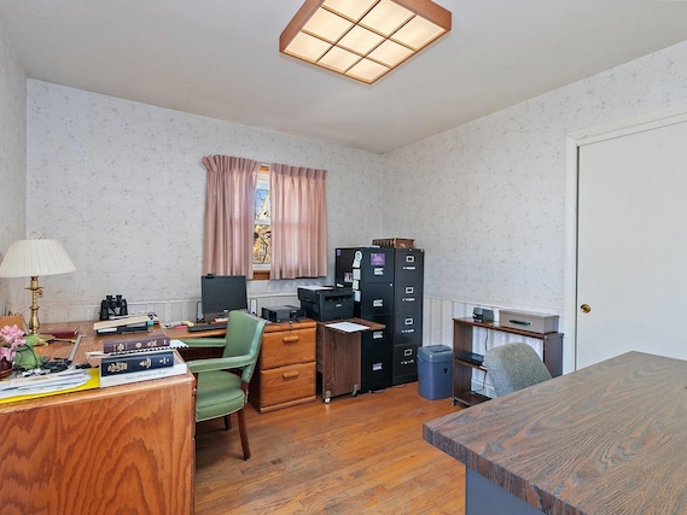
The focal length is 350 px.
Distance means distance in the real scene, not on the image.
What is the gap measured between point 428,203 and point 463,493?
271cm

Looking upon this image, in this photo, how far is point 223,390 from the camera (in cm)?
217

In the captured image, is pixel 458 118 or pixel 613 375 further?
pixel 458 118

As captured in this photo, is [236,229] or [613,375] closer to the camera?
[613,375]

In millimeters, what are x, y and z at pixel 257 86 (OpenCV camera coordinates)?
(-672, -1335, 2716)

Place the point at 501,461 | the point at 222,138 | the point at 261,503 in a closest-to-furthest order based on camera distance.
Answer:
the point at 501,461
the point at 261,503
the point at 222,138

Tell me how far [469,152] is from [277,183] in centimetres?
193

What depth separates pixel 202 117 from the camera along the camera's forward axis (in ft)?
10.7

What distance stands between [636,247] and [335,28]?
236cm

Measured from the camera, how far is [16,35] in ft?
6.74

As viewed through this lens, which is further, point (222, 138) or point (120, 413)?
point (222, 138)

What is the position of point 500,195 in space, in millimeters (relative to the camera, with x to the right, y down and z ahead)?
(1397, -553, 3214)

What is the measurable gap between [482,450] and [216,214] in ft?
9.80

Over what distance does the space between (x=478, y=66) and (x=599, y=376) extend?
80.8 inches

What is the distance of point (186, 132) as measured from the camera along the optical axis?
3.20 m

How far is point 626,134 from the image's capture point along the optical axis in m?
2.46

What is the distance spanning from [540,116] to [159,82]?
3015mm

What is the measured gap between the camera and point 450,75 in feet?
8.43

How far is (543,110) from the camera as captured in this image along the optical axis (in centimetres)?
290

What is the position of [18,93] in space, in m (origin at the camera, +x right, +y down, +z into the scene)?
(-2.23, -1.13, 2.33)

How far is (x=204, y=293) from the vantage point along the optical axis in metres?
3.01

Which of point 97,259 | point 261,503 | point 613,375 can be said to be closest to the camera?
point 613,375

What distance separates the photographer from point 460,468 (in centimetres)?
220
